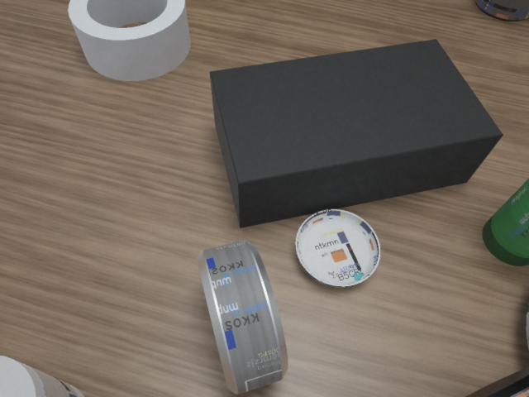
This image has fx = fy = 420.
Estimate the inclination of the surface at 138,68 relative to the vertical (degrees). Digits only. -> 0
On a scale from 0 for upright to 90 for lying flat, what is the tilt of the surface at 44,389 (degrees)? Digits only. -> 1
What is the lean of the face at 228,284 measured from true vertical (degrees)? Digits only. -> 84
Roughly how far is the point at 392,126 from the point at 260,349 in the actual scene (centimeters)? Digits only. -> 18.8
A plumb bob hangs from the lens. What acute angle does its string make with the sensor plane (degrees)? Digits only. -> 58
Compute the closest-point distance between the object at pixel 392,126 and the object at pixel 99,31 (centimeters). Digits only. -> 8.6
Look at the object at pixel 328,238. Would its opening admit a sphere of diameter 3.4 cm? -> Yes
